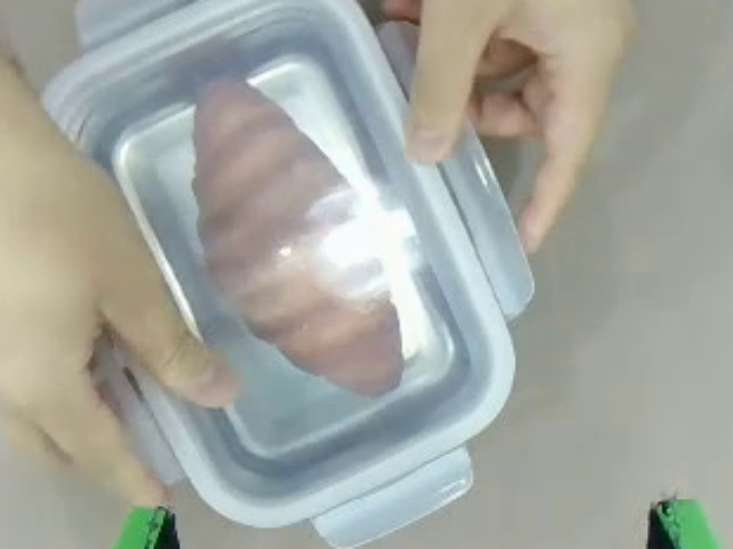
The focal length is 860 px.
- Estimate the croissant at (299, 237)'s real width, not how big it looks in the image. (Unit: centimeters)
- 6.1 centimeters
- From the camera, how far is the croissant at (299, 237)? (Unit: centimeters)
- 32.8 centimeters
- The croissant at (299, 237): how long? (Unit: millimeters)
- 130 millimeters
